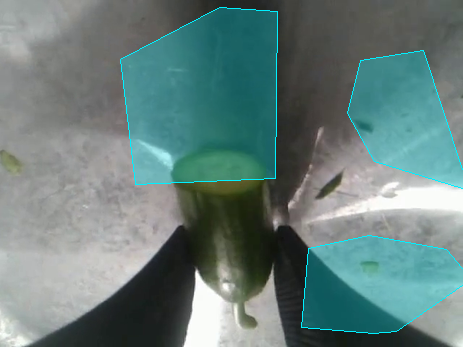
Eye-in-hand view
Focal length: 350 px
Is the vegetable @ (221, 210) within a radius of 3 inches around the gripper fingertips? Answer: yes
